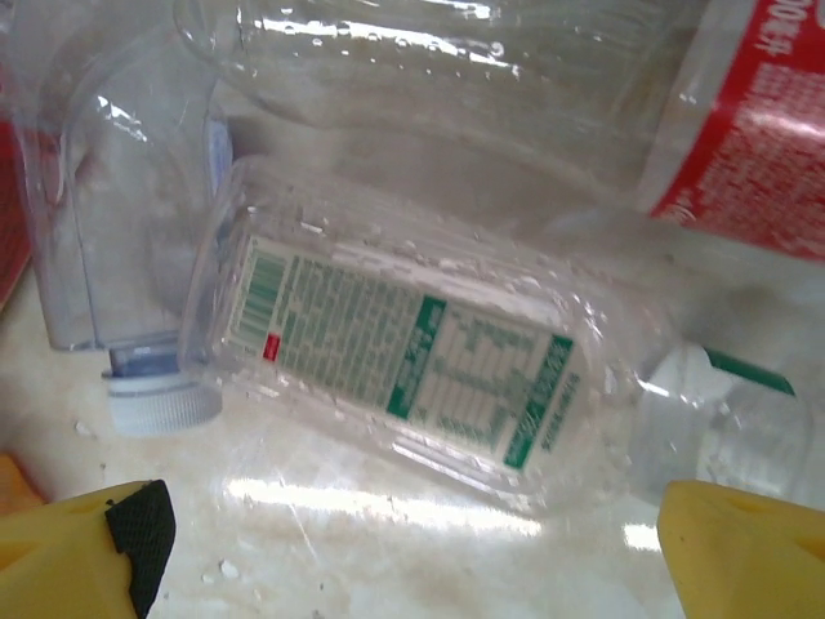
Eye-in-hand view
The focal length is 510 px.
Width-wise, the white cap at x=170, y=402 comes in at 1.7 centimetres.
The distance from the white cap at x=170, y=402 to the bottle at x=110, y=154 is 8.5 centimetres.
The estimated depth of the bottle at x=110, y=154 from the camera is 16.3 centimetres.
